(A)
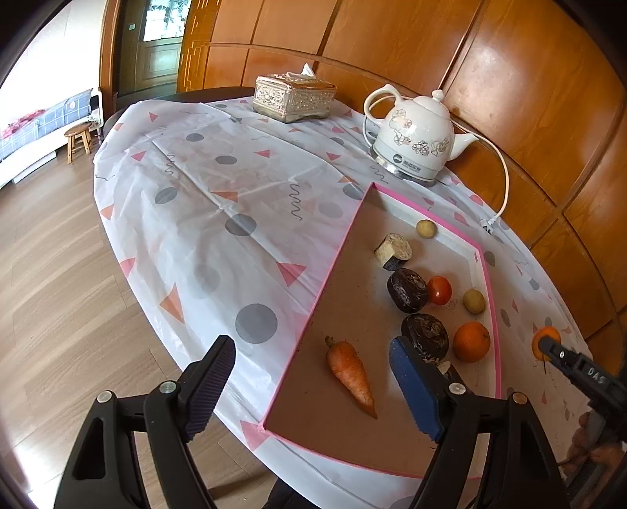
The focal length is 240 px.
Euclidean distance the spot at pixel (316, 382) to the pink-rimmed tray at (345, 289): 0.084 m
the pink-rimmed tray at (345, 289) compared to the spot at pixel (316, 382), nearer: the spot at pixel (316, 382)
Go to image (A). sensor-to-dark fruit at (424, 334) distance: 0.166 m
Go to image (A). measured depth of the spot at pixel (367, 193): 0.269 m
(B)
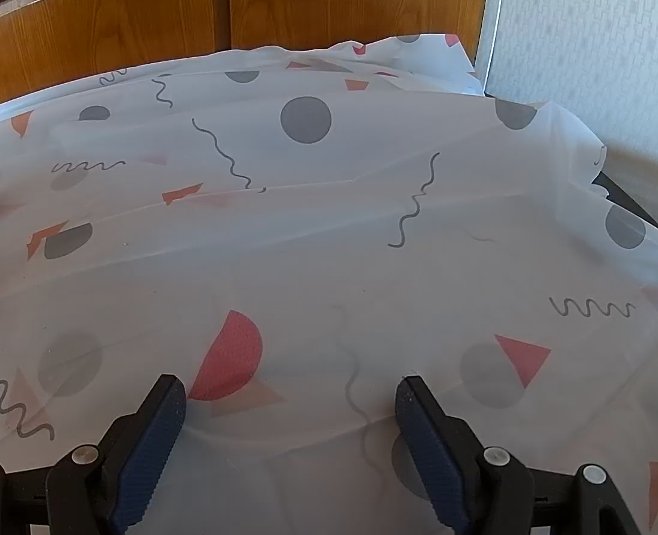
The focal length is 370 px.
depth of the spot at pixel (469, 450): 0.076 m
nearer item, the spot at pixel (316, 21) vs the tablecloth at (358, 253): the tablecloth at (358, 253)
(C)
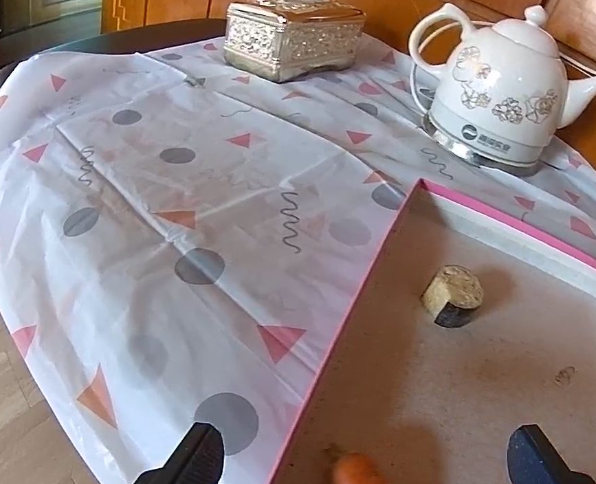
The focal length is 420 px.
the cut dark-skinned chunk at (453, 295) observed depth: 0.225 m
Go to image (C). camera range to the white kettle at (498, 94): 0.382 m
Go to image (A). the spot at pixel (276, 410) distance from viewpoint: 0.131 m
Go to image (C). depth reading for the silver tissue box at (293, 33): 0.479 m
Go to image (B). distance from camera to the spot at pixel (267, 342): 0.130 m
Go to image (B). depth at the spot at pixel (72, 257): 0.151 m
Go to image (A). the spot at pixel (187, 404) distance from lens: 0.062 m
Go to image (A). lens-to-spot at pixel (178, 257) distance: 0.186 m
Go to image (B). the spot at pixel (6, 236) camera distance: 0.160 m
